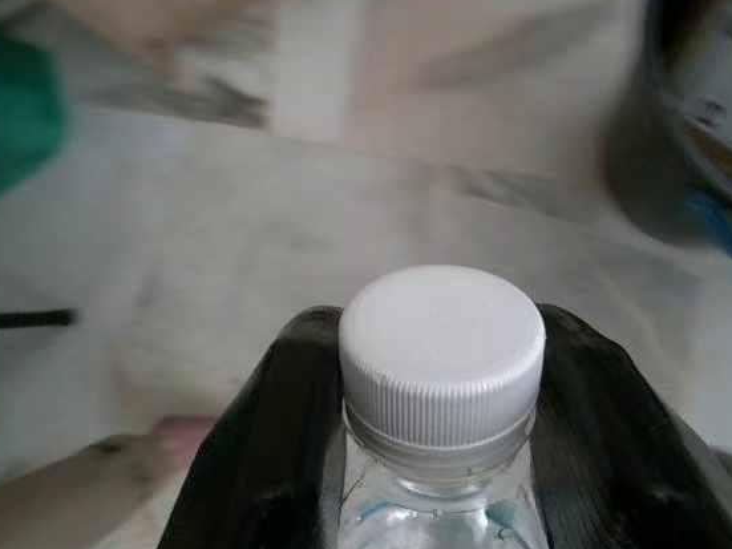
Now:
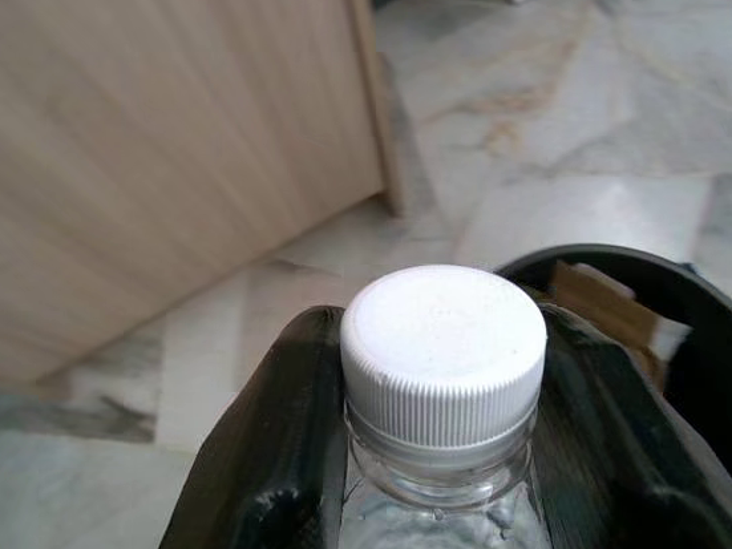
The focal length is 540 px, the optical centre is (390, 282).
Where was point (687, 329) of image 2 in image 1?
out of view
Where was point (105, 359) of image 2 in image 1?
[213, 39]
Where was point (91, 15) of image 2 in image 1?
out of view
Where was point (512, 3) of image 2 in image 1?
out of view
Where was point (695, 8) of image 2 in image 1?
out of view
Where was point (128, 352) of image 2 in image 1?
[237, 32]
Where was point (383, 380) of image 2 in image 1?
moved
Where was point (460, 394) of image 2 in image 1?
moved
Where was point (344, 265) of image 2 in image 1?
out of view
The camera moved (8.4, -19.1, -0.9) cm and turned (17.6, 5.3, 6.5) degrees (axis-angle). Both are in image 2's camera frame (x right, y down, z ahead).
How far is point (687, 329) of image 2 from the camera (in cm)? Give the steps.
Same point in image 1: out of view, so can't triangulate
Estimated depth ≈ 49.6 cm
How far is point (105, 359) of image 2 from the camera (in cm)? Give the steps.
Same point in image 1: (213, 39)
Lens distortion: small
Corrected for the turn = (213, 39) rotated by (-17.6, -5.3, -6.5) degrees = (156, 237)
Shift in y = 237 - 359 = -122 px
Pixels from centre = 237 - 282 = -45 px
Depth = (focal length * move down - pixels from centre * move ahead) / shift = (540 * (-19.1) - (-45) * (-0.9)) / (-122) = (-10314 - 40.5) / (-122) = -10354.5 / (-122) = 84.9 cm
